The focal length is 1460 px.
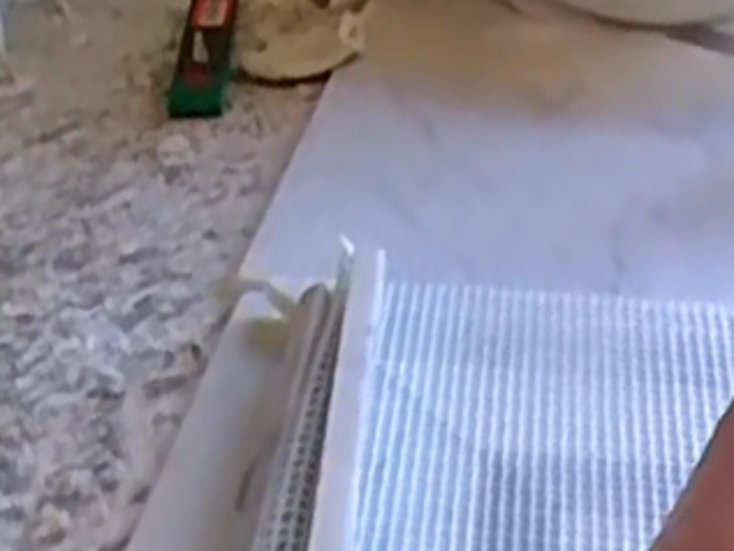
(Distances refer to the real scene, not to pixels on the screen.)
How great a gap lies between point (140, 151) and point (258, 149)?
0.161ft

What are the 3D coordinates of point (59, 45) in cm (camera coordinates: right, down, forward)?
(-14.6, -10.9, 68.2)

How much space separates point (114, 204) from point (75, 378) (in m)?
0.108

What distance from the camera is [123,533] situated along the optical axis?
0.417 metres

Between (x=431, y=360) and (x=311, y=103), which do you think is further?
(x=311, y=103)

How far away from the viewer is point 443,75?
0.628 metres

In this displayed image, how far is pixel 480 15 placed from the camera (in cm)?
66.9

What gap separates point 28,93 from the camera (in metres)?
0.641

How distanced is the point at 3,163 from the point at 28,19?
145mm

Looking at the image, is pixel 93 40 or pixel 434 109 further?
pixel 93 40

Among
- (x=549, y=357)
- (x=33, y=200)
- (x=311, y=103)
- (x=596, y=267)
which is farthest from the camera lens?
(x=311, y=103)

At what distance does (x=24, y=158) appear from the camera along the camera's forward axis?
1.949 feet

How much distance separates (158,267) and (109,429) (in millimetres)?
88

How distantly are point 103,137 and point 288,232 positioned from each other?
12.7 cm

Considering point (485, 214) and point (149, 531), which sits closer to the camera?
point (149, 531)

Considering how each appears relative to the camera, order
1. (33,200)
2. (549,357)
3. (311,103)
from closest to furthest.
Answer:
(549,357) < (33,200) < (311,103)

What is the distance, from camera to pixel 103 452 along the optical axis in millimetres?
448

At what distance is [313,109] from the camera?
60.7cm

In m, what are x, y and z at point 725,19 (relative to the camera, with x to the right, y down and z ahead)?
(0.157, -0.112, 0.659)

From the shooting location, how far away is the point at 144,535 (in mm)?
406

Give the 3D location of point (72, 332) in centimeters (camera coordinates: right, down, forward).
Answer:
(-10.2, 2.0, 49.9)

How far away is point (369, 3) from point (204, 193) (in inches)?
6.00

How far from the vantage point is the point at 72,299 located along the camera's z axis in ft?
1.687
